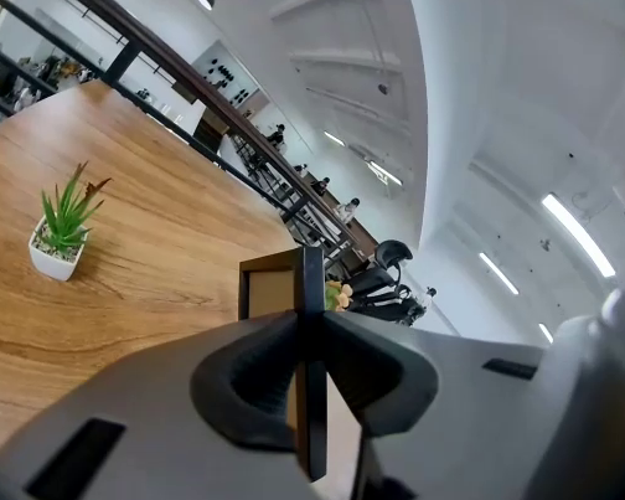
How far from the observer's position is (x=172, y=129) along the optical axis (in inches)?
21.68

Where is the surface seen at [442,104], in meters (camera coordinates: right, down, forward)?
(1.168, -1.225, 1.157)

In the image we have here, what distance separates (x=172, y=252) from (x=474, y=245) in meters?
5.88

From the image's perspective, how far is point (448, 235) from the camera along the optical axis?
461.4 centimetres

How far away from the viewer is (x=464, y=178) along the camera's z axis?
112.85 inches

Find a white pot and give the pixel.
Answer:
(56, 259)

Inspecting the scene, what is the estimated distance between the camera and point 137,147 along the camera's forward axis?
0.30 meters

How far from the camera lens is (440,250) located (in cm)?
466.4

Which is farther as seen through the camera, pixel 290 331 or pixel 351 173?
pixel 351 173

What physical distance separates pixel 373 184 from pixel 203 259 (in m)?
5.77

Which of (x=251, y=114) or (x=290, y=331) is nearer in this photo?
(x=290, y=331)

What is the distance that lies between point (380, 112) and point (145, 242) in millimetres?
4693

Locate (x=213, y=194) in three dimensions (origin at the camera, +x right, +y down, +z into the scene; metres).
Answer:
(-0.308, -0.168, 0.520)

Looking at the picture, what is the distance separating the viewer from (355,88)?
10.619 feet

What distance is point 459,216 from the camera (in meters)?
3.96

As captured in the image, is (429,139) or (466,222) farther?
(466,222)

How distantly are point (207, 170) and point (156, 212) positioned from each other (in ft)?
1.27

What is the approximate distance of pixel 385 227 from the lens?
17.107ft
